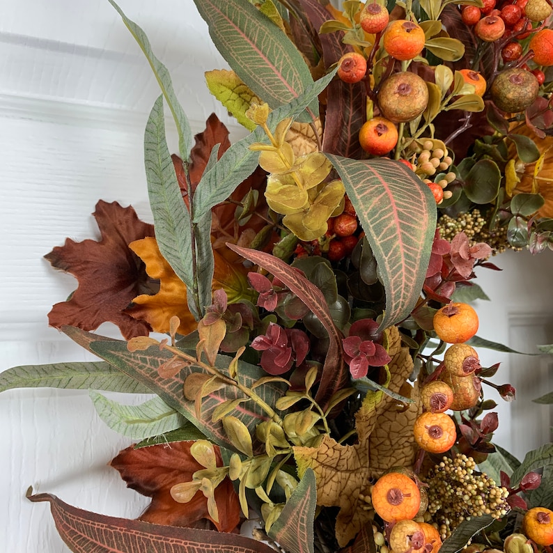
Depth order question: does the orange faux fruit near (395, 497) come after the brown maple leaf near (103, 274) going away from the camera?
No
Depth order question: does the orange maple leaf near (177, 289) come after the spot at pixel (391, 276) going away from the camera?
Yes
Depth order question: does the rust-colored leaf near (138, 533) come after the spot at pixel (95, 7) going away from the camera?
No
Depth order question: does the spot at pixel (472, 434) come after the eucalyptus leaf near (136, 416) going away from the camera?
Yes
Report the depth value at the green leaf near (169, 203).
41.2 centimeters or so.
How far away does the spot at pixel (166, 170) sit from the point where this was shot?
The camera is 41.3 centimeters from the spot at pixel (166, 170).
